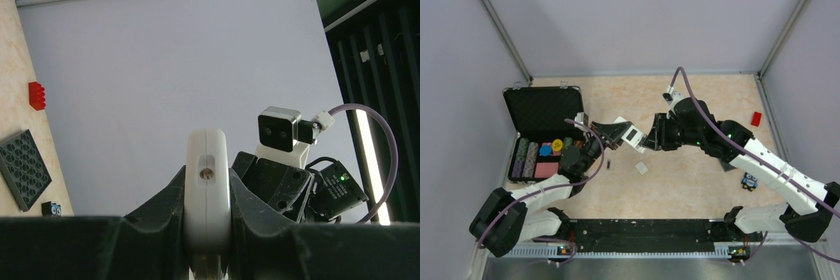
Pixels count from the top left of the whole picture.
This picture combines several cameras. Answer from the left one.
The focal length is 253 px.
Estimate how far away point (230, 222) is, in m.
0.090
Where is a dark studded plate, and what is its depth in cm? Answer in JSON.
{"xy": [21, 169], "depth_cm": 47.6}
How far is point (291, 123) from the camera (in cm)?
26.2
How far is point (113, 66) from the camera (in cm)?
76.2
